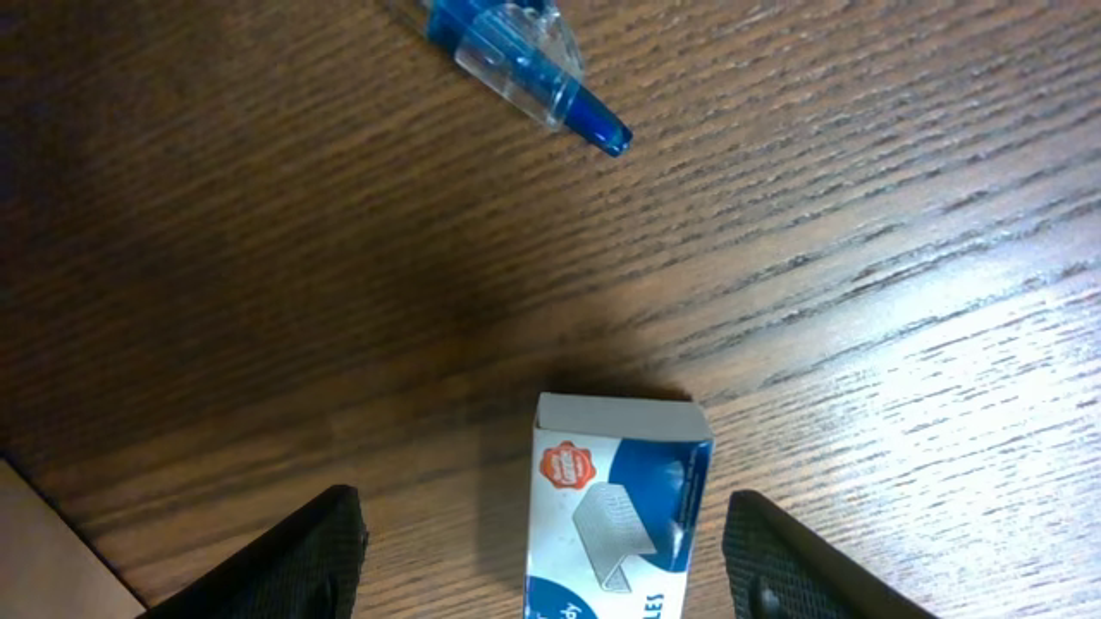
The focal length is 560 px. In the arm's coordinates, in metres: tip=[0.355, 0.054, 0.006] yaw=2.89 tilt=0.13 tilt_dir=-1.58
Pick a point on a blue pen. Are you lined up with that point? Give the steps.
Blue pen: at (506, 36)
Where the gripper would land: (544, 510)
Offset right in the image ≈ -0.006 m
Offset up in the image ≈ 0.075 m
Image right, in the arm's axes = (cos(yaw), sin(yaw)) = (cos(2.89), sin(2.89)) = (-0.969, 0.249)
Image up, in the arm's axes = (-sin(yaw), cos(yaw)) = (-0.249, -0.969)
Move = offset right × image right + offset up × image up = -0.006 × (-0.969, 0.249) + 0.075 × (-0.249, -0.969) = (-0.013, -0.074) m
Target = tip + move = (0.355, 0.054) + (-0.013, -0.074) = (0.342, -0.020) m
Length of the move = √((-0.013)² + (-0.074)²) = 0.075 m
Lined up (within 0.02 m)? 0.075 ≥ 0.02, so no
